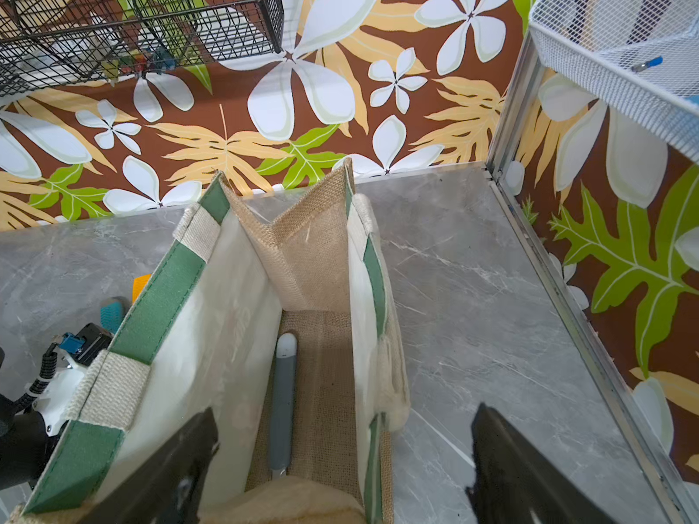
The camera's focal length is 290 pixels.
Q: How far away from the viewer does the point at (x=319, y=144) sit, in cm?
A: 57.0 cm
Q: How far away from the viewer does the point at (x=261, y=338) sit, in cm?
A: 35.9 cm
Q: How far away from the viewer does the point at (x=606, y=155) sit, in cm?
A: 38.5 cm
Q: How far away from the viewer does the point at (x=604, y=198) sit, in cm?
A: 39.6 cm
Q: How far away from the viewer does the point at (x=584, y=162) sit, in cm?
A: 42.2 cm
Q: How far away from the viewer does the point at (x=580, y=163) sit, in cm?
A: 42.9 cm
